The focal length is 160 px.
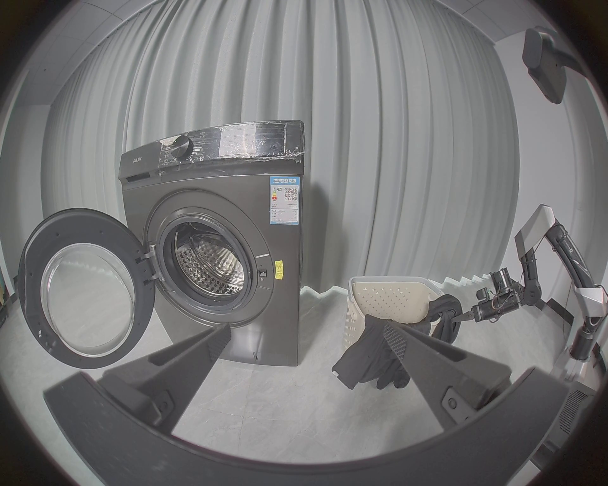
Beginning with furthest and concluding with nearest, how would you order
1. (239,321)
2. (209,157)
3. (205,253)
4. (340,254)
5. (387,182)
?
(340,254) → (387,182) → (205,253) → (239,321) → (209,157)

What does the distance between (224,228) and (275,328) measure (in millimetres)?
356

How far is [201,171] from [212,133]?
9.5cm

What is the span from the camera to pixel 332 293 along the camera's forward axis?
1.112m

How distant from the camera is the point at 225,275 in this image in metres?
0.687

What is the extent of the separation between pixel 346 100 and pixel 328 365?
1.359m

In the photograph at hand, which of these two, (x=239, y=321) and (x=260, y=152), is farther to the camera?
(x=239, y=321)

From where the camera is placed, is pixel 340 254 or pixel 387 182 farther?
pixel 340 254

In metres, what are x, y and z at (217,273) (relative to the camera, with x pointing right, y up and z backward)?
(-0.383, -0.135, -0.668)

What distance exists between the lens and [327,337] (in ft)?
2.460

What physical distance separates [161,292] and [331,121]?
110.1 centimetres

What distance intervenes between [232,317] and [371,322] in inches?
17.10

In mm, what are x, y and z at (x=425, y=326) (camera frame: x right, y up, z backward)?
(382, -265, -407)

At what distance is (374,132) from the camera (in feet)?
2.490

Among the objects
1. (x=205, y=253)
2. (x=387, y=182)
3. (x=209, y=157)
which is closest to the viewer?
(x=209, y=157)

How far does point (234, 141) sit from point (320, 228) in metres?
0.704

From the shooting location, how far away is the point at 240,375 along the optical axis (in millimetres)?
533

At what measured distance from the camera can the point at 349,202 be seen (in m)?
0.963

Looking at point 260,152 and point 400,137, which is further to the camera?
point 400,137

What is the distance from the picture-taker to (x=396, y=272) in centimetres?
108.5

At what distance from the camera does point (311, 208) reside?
3.145ft

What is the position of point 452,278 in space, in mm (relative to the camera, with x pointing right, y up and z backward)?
(1341, -320, -1135)

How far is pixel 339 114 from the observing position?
73.3 centimetres
